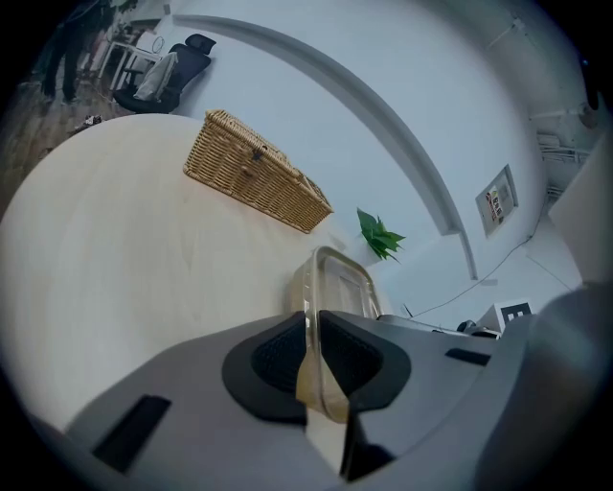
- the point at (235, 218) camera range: 21.7 cm.
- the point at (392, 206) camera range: 105.5 cm.
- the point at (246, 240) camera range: 20.9 cm.
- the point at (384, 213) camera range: 108.9 cm.
